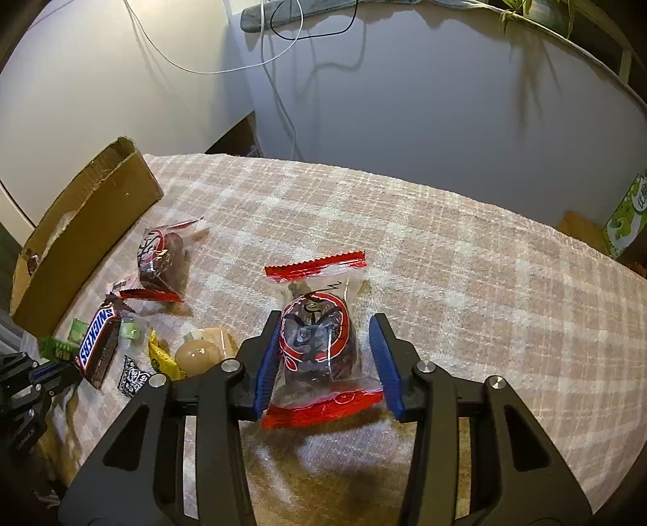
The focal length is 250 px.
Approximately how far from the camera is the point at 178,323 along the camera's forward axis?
14.2 centimetres

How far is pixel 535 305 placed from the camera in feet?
0.38

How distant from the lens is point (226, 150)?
0.67 m

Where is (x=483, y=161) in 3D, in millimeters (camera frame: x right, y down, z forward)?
(391, -236, 495)

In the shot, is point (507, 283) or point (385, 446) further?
point (507, 283)

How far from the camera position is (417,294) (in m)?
0.14

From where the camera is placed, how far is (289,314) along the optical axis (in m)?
0.10

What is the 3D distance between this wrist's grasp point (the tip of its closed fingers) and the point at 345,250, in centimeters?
5.1

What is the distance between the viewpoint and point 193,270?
164mm

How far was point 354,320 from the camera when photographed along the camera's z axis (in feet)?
0.43

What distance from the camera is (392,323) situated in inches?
5.08

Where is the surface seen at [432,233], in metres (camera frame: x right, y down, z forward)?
(0.073, -0.015, 0.157)

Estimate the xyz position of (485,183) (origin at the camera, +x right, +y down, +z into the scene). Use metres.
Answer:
(0.421, -0.190, 0.539)

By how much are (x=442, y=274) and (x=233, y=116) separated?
26.29 inches

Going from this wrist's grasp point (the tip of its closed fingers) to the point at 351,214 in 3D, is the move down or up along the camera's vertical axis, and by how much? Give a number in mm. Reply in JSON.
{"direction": "up", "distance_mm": 66}

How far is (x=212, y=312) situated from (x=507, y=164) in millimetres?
666

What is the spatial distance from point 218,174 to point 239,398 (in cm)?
22.2

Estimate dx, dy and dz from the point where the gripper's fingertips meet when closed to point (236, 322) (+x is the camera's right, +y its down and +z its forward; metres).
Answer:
(-0.054, 0.003, 0.010)

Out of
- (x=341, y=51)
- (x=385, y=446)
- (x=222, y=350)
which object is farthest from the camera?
(x=341, y=51)

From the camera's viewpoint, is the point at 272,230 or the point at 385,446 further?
the point at 272,230

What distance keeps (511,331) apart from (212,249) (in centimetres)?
21.0

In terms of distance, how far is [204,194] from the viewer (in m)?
0.21

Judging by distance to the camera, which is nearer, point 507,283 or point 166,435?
point 166,435

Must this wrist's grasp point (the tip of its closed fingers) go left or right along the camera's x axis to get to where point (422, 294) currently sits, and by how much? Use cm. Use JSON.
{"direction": "right", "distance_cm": 5.5}

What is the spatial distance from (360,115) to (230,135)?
0.39 m

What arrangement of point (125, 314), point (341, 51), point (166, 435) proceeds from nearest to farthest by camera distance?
point (166, 435)
point (125, 314)
point (341, 51)
